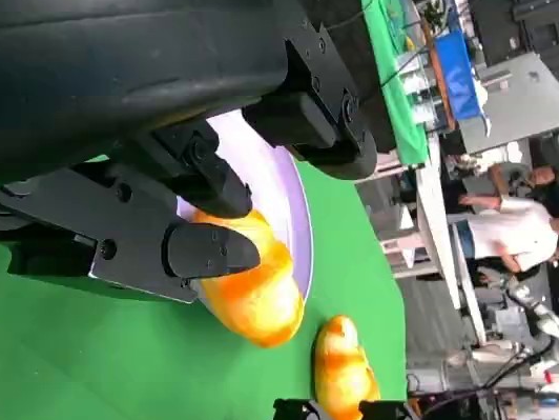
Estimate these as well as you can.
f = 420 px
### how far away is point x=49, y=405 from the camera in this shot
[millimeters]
174 mm

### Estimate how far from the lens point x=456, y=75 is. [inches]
42.7 in

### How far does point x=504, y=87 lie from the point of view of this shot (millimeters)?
1513 mm

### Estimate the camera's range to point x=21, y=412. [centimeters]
16.4 cm

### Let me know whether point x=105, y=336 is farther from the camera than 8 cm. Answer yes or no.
yes

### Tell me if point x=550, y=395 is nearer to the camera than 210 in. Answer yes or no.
yes

